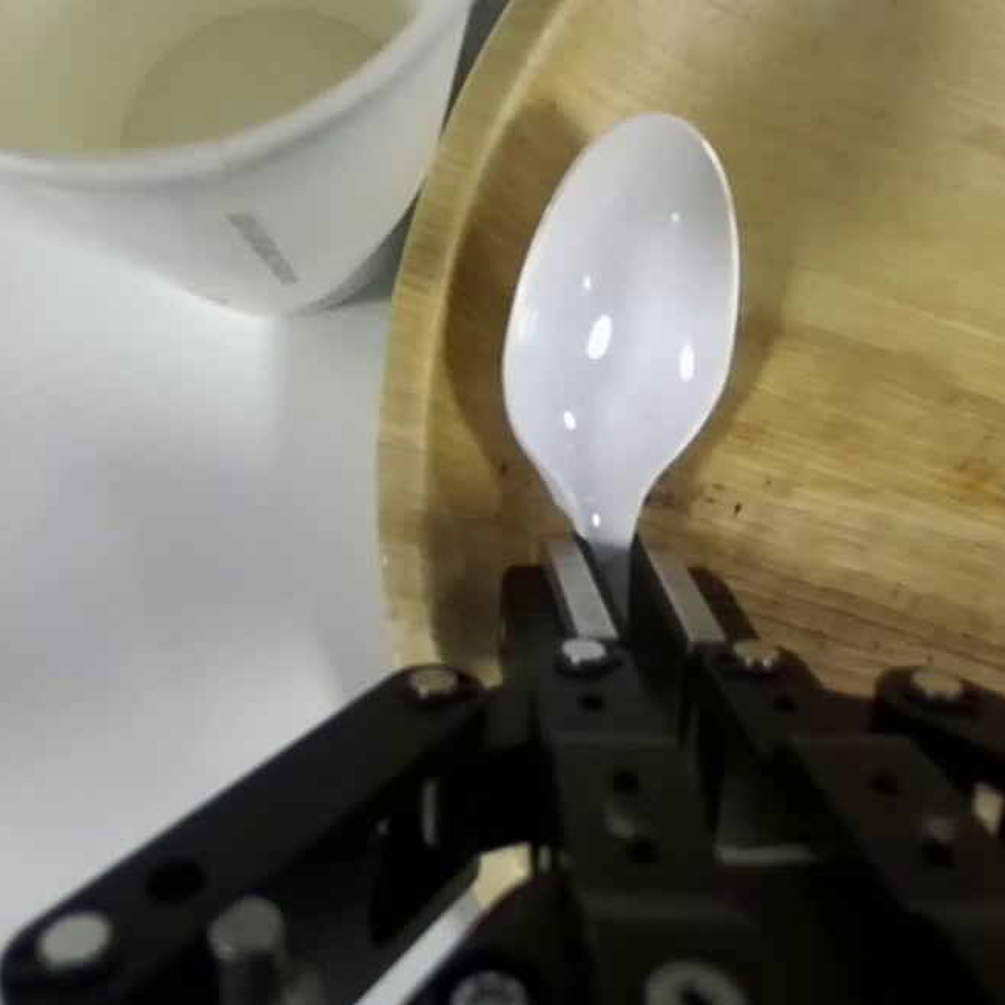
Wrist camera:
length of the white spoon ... 2.3 inches
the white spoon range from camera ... 6.3 inches
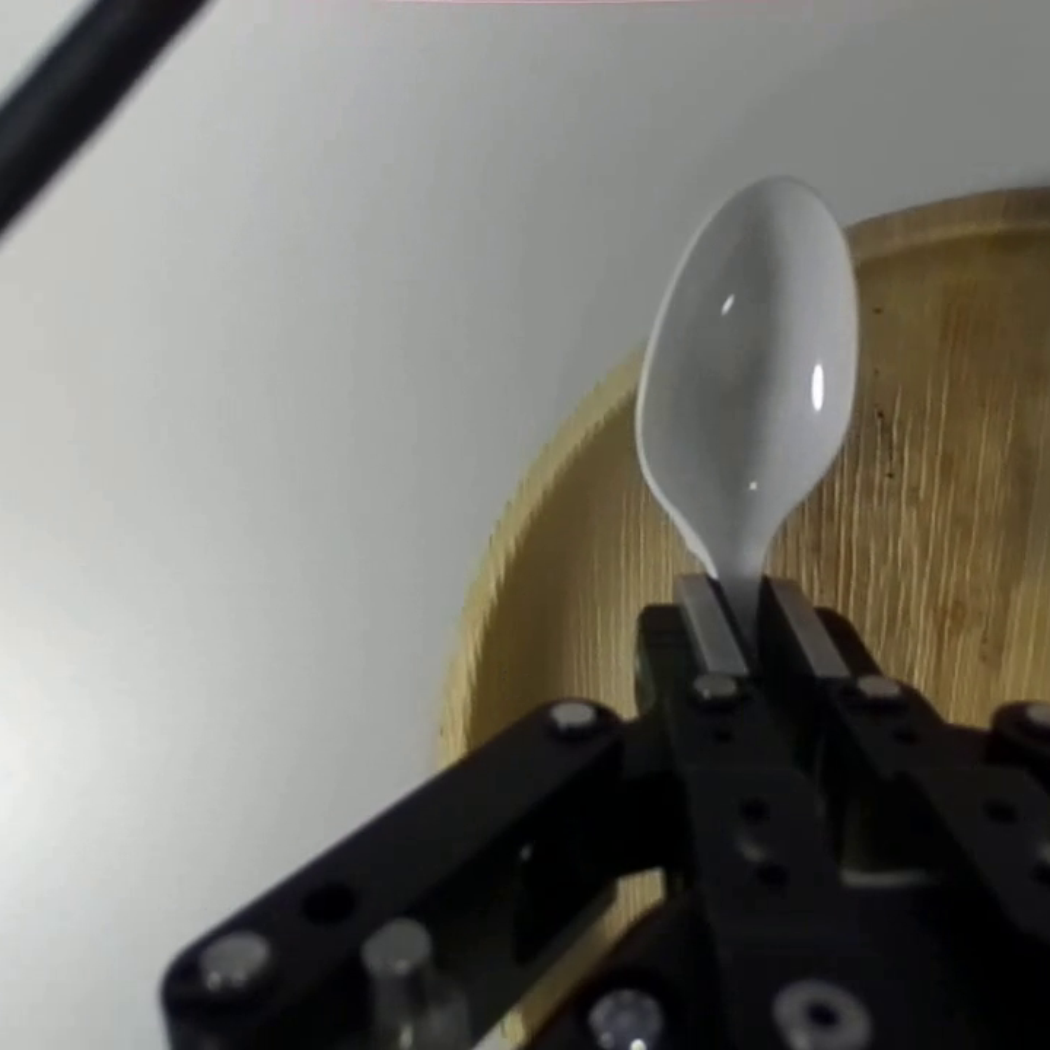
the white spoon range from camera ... 6.7 inches
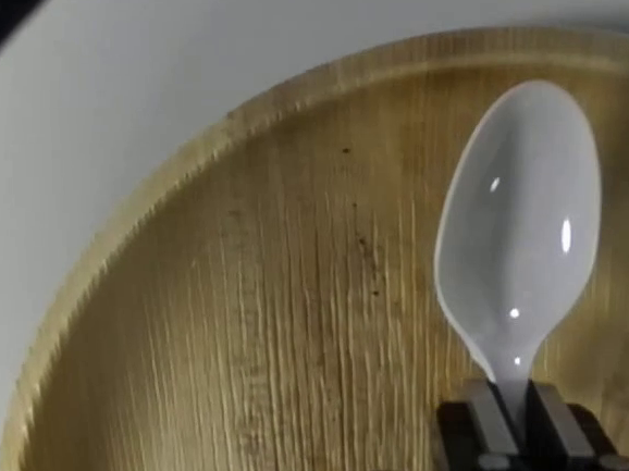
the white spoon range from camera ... 6.6 inches
